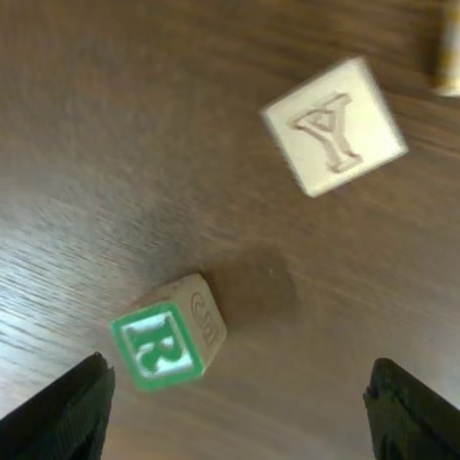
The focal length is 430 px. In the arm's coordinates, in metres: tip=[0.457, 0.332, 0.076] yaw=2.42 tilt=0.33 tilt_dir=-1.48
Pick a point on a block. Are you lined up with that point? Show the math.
Block: pixel (329, 123)
Spot straight below the gripper: (285, 273)
Gap right in the image ≈ 0.016 m
Gap up in the image ≈ 0.056 m
Image right, in the arm's axes = (cos(yaw), sin(yaw)) = (cos(2.42), sin(2.42)) = (-0.751, 0.661)
Image up, in the arm's axes = (-sin(yaw), cos(yaw)) = (-0.661, -0.751)
Move = gap right × image right + gap up × image up = 0.016 × (-0.751, 0.661) + 0.056 × (-0.661, -0.751) = (-0.049, -0.031) m
Goal = tip + move = (0.457, 0.332) + (-0.049, -0.031) = (0.408, 0.301) m
Distance to move = √((-0.049)² + (-0.031)²) = 0.058 m
Lined up (within 0.02 m)? 0.058 ≥ 0.02, so no
